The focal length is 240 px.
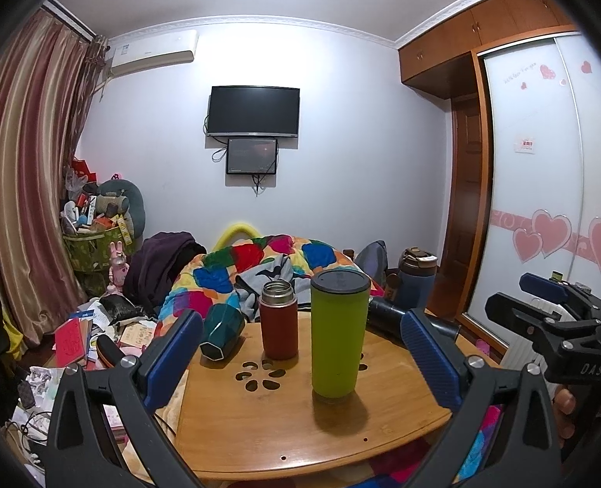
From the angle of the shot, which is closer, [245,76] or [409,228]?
[245,76]

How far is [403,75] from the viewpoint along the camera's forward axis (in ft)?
6.010

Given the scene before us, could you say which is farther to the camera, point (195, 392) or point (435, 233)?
point (435, 233)

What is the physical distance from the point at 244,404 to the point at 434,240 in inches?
107.79

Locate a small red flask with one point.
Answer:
(278, 320)

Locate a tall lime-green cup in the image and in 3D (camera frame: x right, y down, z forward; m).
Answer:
(339, 337), at (0.041, 0.101, 0.241)

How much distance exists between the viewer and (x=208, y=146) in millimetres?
1753

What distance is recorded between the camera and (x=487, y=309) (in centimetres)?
11.5

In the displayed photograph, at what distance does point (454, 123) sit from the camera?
2.007m

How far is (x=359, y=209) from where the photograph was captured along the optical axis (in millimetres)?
2163

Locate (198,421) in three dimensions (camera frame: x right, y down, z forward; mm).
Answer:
(-135, 233, 226)

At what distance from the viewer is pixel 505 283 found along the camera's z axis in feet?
3.546

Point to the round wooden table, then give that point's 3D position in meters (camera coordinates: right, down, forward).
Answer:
[271, 431], at (-0.036, 0.232, 0.227)

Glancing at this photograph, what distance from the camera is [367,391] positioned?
29.1 cm

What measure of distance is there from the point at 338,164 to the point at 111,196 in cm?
199.9

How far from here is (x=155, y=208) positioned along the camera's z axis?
5.829 ft

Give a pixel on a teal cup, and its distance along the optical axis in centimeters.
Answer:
(221, 334), 35.6 centimeters

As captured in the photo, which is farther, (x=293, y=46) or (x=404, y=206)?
(x=404, y=206)

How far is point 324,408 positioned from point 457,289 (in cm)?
246.8

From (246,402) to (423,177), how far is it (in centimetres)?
256.0

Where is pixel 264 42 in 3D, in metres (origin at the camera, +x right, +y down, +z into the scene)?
(-0.331, -1.819, 1.564)
